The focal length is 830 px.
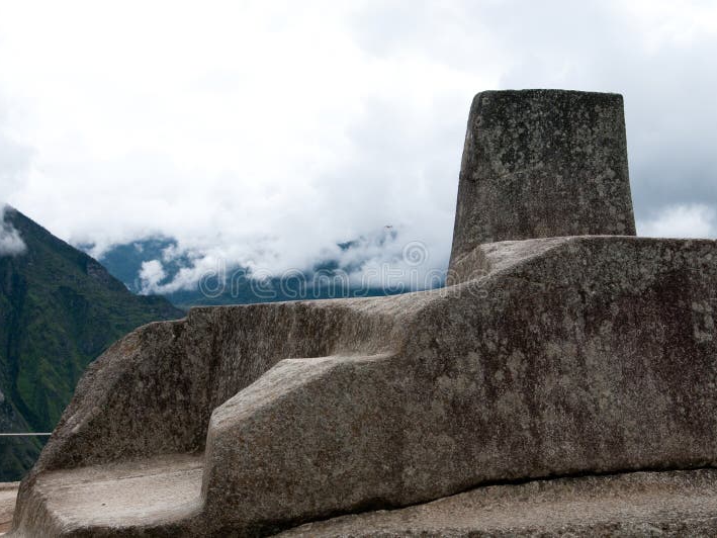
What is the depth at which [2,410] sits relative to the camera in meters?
52.2

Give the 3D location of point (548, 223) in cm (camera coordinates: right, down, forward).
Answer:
(132, -31, 579)

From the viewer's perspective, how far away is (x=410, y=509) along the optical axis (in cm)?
361

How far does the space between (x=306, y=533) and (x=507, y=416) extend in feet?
3.40

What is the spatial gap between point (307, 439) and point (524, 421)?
3.29 ft

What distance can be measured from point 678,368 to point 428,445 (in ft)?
4.33

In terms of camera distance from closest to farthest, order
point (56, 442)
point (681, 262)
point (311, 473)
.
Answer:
point (311, 473), point (681, 262), point (56, 442)

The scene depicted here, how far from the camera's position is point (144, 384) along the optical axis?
5.77 metres

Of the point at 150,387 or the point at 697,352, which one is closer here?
the point at 697,352

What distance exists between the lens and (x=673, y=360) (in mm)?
4024

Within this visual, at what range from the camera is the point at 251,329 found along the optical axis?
5713 mm

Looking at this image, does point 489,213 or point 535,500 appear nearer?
point 535,500

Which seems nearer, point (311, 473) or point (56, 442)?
point (311, 473)

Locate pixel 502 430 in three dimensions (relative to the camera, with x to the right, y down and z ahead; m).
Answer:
(0.65, 0.73, 3.75)

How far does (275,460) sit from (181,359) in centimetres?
264

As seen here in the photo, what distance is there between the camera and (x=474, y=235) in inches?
229

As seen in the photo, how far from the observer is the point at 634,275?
4065mm

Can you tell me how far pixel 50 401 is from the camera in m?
71.9

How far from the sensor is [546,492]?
3.77 metres

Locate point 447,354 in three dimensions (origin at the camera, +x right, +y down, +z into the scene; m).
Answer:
(0.40, 0.38, 3.74)

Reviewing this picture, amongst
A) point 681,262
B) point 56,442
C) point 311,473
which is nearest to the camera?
point 311,473

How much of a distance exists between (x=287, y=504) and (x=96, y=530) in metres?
0.82

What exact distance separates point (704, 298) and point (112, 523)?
297cm
